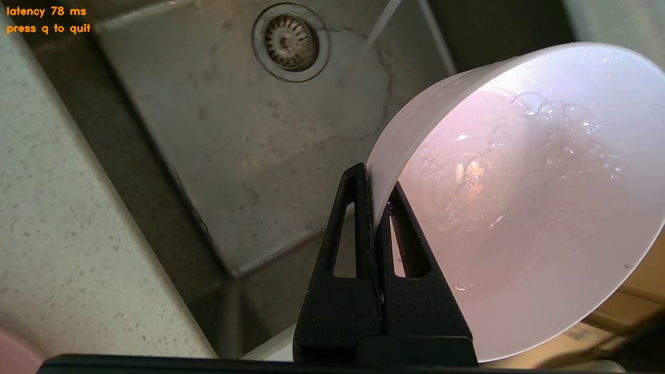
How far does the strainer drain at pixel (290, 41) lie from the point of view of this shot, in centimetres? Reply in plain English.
In this image, the depth of the strainer drain at pixel (290, 41) is roughly 50.3 cm.
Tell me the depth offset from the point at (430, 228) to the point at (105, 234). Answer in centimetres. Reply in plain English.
How much farther the point at (105, 234) is than the point at (430, 228) from the camera: 6.3 cm.
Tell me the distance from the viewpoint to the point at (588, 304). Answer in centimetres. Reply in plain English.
The z-distance from the camera to the point at (588, 304) is 15.0 cm.
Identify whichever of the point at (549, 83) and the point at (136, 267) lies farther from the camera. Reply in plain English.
Comparing how far the point at (549, 83) and the point at (136, 267) are from the camera, the farther is the point at (136, 267).
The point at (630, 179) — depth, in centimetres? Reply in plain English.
Relative to the camera, the point at (630, 179) sits at a depth of 14.8 cm.
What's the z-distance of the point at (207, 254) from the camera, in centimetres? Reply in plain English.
From the viewpoint of this photo, the point at (207, 254) is 43.6 cm away.
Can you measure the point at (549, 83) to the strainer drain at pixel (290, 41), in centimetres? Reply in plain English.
A straight line from the point at (549, 83) to the strainer drain at pixel (290, 41) would be 43.7 cm long.
